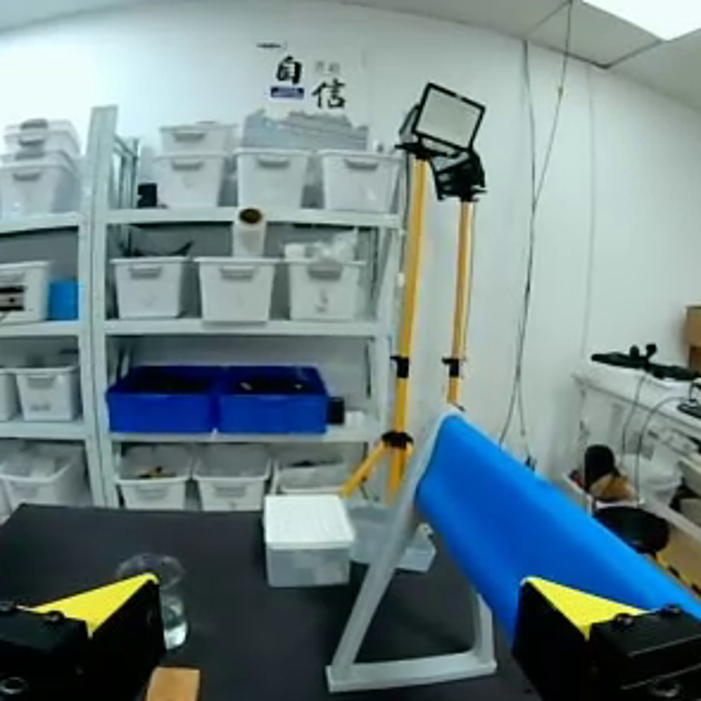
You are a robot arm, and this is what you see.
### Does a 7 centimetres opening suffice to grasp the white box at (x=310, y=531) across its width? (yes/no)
no

